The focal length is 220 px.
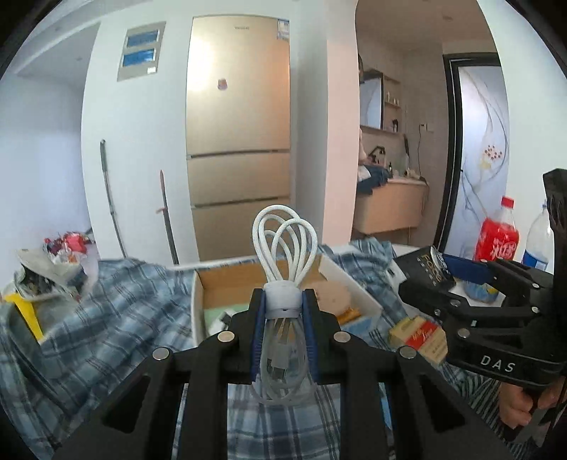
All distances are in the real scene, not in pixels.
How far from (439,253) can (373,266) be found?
9.26 inches

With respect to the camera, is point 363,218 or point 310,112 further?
point 363,218

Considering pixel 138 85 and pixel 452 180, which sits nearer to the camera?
pixel 138 85

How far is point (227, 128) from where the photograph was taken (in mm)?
921

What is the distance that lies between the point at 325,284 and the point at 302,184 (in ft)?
4.416

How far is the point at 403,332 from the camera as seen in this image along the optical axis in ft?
0.783

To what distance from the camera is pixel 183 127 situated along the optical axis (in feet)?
4.102

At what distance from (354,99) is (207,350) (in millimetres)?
1476

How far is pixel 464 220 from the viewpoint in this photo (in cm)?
144.3

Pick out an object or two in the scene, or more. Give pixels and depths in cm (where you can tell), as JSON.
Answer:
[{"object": "box", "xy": [226, 283], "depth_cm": 37.3}, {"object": "coiled white cable", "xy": [283, 243]}, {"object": "tissue pack", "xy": [430, 268], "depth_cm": 14.9}]

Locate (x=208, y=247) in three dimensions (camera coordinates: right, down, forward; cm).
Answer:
(-40.1, 4.4, 111.5)

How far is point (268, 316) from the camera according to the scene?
0.365ft

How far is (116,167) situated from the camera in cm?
116.8

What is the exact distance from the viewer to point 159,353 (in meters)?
0.062

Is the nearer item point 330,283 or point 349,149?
point 330,283

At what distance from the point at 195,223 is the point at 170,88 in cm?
103.0

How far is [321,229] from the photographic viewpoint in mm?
1420

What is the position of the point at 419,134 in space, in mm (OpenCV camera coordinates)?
(1337, -1030, 1655)
